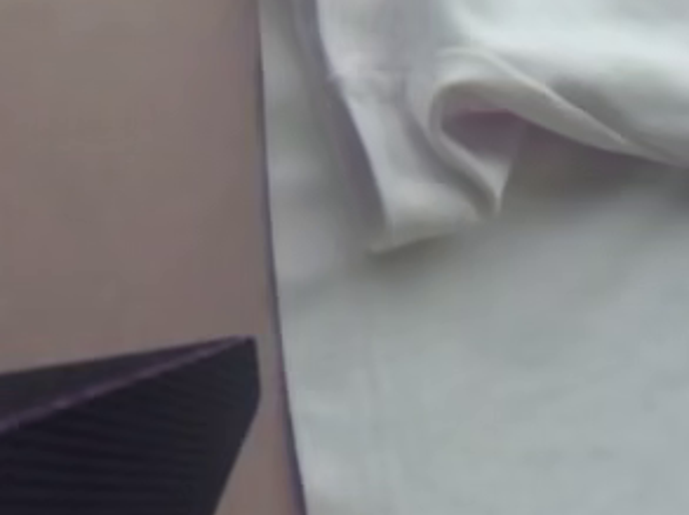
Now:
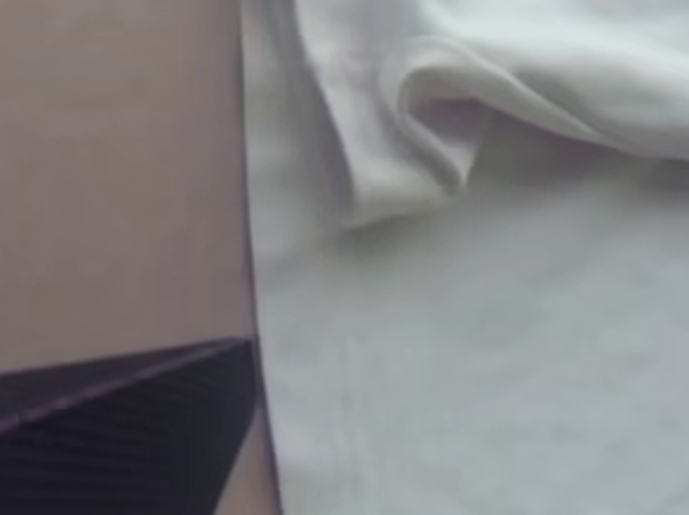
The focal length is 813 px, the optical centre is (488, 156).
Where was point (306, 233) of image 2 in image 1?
[333, 256]
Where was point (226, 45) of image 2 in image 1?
[245, 57]
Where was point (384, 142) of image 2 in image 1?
[414, 159]
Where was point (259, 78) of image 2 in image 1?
[281, 93]
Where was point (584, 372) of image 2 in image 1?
[620, 392]
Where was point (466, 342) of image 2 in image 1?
[499, 364]
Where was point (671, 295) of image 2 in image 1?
out of view
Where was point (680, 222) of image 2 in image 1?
out of view
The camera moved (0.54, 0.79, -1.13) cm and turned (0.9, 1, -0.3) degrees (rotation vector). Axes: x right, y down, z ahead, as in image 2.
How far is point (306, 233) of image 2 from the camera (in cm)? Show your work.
In image 1: (333, 256)
Lens distortion: small
Corrected for the turn = (333, 256) rotated by (-0.9, -1, 0.3) degrees = (317, 269)
Disparity in y = 269 - 233 = 36 px
Pixels from centre = 269 - 156 = 113 px
Depth = (focal length × move down - pixels from centre × move ahead) / disparity = (813 × 0.79 - 113 × (-1.13)) / 36 = (642.27 - (-127.69)) / 36 = 769.96 / 36 = 21.4 cm
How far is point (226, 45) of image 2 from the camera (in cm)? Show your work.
In image 1: (245, 57)
Lens distortion: too large to triangulate
Depth by eye ≈ 22.5 cm
